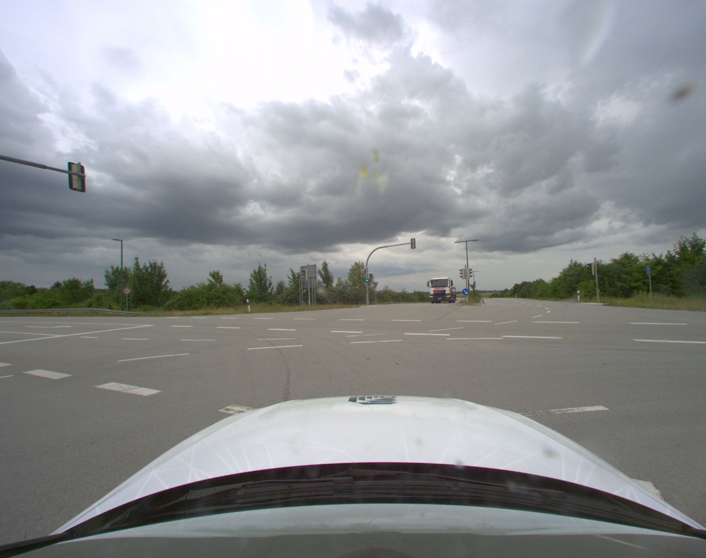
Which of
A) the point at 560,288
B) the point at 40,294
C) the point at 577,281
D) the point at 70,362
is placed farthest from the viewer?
the point at 40,294

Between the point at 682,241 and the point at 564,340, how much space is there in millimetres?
27439

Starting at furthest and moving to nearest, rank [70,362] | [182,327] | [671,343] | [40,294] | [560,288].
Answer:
[40,294]
[560,288]
[182,327]
[70,362]
[671,343]

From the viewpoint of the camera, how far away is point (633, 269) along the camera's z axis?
24.8 meters

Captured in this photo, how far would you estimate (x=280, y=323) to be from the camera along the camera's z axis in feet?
47.8

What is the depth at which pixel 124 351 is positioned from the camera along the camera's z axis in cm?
860

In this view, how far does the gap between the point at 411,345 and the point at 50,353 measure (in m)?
10.4

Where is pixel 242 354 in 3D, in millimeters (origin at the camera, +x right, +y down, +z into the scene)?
(-2714, 1858, 7361)

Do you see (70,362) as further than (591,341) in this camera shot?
Yes

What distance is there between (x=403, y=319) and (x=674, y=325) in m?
9.33

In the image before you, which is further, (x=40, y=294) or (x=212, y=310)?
(x=40, y=294)

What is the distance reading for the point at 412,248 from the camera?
1146 inches

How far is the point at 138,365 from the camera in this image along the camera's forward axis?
6.68 metres

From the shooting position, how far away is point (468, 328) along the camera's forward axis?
985cm

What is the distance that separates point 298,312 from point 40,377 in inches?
600

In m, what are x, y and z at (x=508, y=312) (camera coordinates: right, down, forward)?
(8.34, 1.78, 15.17)

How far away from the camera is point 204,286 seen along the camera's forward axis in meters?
32.9

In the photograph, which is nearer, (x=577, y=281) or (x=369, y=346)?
(x=369, y=346)

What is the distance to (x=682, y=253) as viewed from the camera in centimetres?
2269

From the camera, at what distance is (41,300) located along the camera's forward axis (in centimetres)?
4401

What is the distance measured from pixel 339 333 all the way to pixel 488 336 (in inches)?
188

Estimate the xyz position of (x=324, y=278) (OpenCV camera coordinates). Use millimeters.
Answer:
(-3457, -62, 36438)

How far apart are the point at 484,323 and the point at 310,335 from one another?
22.2 feet
